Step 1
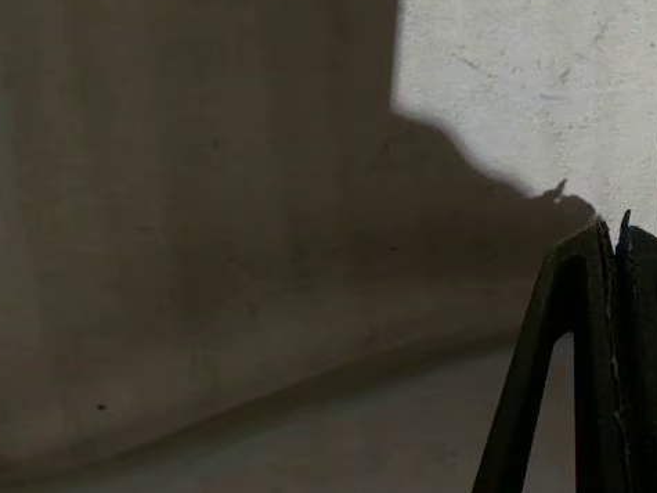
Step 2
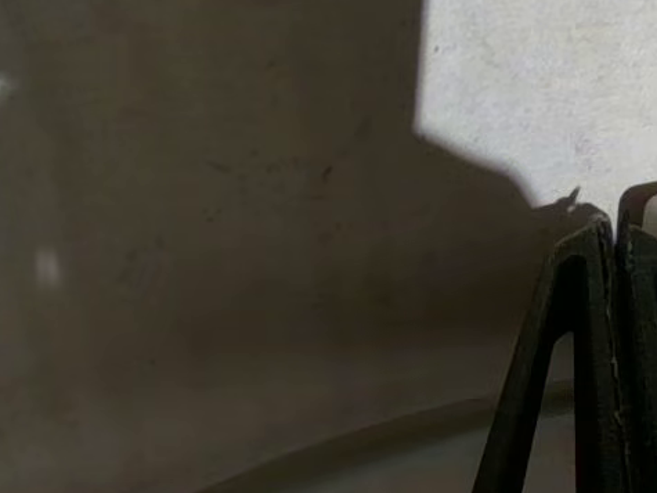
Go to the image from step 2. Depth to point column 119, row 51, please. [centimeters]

Around 13.6 centimetres.

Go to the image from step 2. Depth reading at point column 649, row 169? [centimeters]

Around 14.2 centimetres.

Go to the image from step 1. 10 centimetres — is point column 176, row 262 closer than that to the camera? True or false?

False.

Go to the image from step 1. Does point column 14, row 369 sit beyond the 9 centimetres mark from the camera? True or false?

True.

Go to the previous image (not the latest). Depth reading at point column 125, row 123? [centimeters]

Around 14.3 centimetres.

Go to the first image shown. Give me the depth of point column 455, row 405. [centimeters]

Around 15.7 centimetres.

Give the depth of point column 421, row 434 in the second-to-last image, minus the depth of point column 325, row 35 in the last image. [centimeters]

2.4 centimetres.

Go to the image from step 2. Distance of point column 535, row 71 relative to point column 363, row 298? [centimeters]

Around 4.5 centimetres.

